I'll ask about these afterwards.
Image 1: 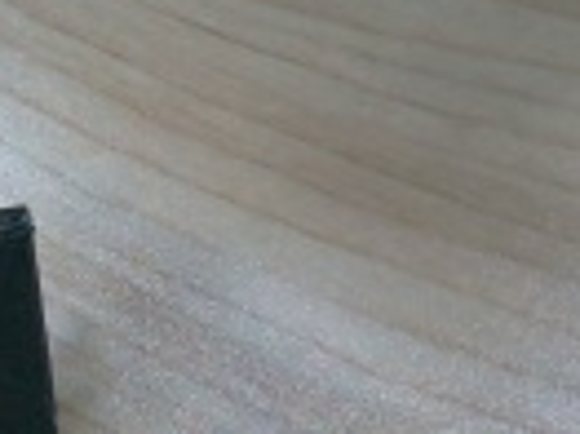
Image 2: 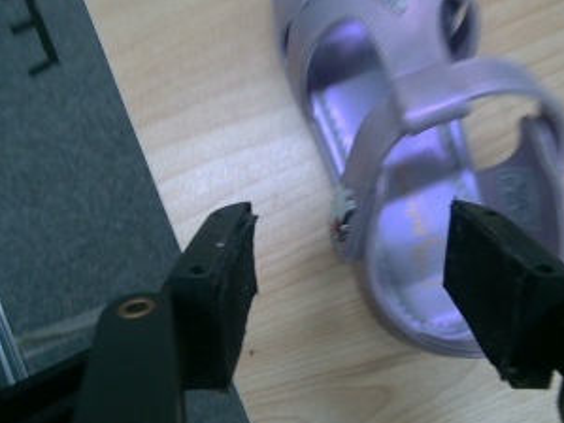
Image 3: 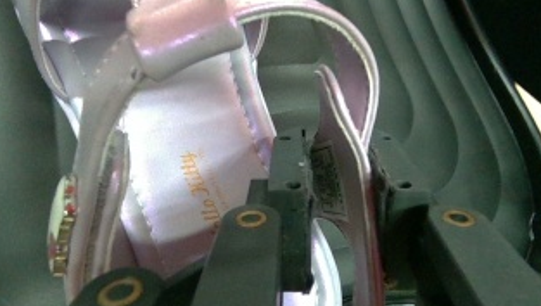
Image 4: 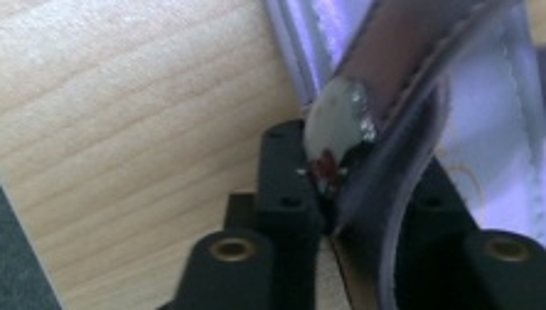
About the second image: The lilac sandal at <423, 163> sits 14.9 centimeters from the camera.
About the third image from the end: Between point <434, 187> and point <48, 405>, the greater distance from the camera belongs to point <434, 187>.
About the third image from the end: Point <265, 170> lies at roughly 17.1 centimeters from the camera.
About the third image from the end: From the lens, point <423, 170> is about 14.9 centimeters away.
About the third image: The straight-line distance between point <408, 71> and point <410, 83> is 0.6 centimeters.
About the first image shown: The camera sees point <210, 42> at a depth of 11.8 centimeters.
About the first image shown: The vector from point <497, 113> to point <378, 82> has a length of 1.5 centimeters.
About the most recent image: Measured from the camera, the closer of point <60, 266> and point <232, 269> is point <232, 269>.
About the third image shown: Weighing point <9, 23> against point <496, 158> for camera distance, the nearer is point <9, 23>.
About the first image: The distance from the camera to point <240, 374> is 10.0 centimeters.
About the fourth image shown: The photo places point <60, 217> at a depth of 12.3 centimeters.
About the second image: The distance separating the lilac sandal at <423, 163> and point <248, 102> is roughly 7.6 centimeters.
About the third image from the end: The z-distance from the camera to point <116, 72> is 18.0 centimeters.
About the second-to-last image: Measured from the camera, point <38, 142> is 12.2 centimeters away.
